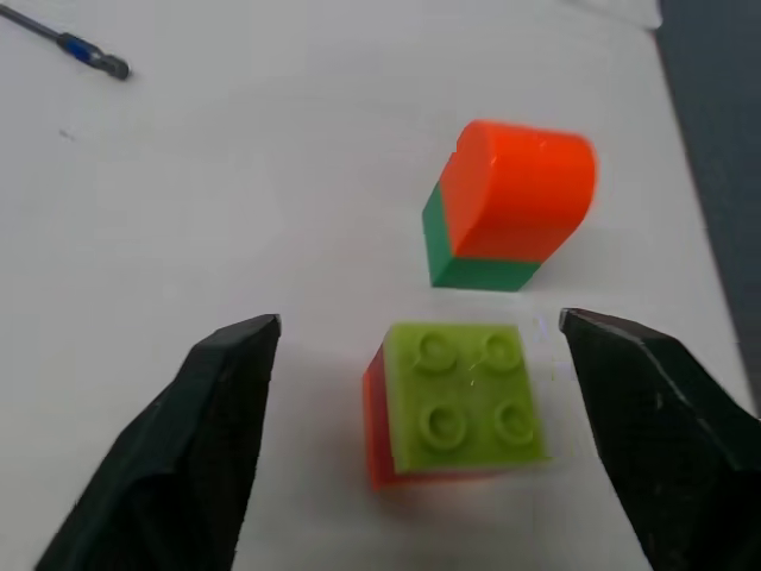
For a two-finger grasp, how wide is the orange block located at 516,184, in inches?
1.8 inches

